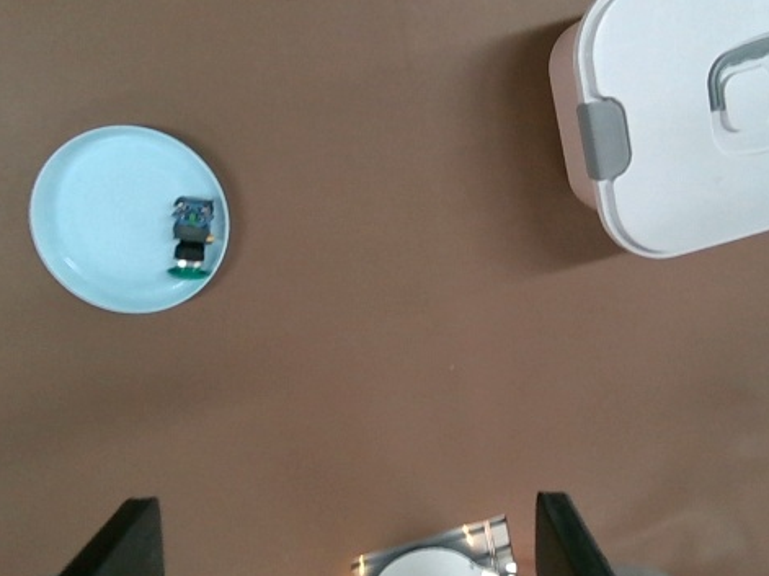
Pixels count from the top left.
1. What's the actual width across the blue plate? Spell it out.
nineteen centimetres
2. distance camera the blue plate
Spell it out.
sixty-two centimetres
